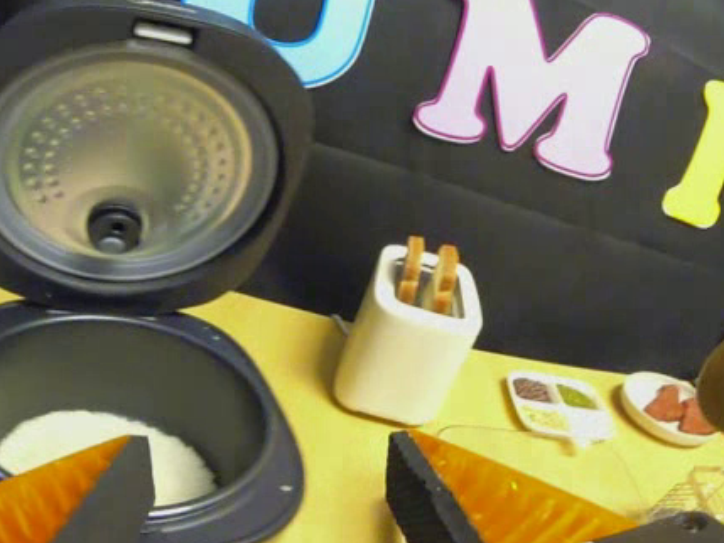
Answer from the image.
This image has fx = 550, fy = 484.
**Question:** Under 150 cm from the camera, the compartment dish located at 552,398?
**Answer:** Yes.

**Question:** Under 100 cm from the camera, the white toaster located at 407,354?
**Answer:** Yes.

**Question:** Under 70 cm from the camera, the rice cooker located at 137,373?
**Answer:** Yes.

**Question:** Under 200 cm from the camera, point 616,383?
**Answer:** Yes.

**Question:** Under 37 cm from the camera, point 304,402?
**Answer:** No.

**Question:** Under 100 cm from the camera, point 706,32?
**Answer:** Yes.

